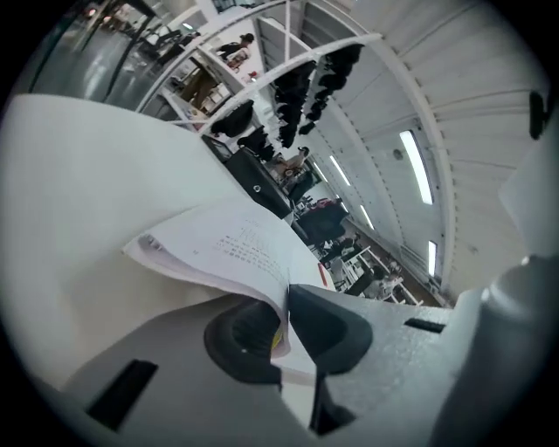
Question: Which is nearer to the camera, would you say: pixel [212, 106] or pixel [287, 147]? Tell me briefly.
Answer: It's pixel [287, 147].

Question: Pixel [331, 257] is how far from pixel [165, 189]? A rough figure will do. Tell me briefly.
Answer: Around 4.0 m, point to point.

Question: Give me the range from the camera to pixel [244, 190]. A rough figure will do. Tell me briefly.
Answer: 0.4 m or so.

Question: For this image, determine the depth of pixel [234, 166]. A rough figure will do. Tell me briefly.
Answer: About 0.3 m.

